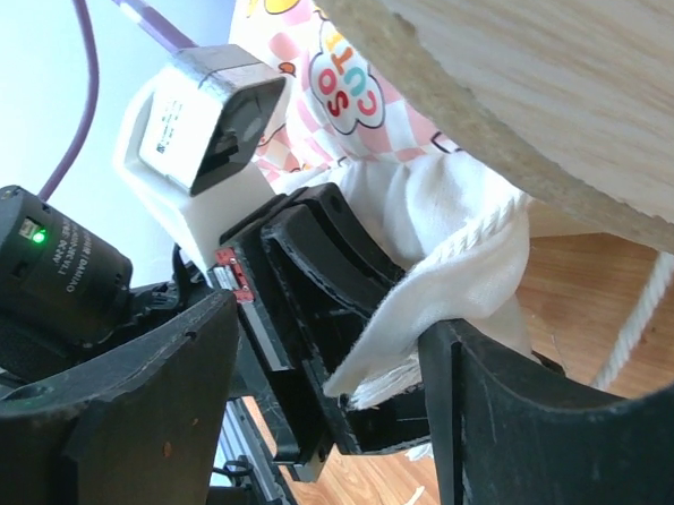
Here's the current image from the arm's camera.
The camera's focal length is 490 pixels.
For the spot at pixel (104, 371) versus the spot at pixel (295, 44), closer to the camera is the spot at pixel (104, 371).
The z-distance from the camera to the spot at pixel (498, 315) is 15 cm.
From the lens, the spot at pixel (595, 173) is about 8 cm away.
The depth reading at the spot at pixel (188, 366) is 10 cm.
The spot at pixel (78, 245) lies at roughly 19 cm from the camera.
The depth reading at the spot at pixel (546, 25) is 7 cm.
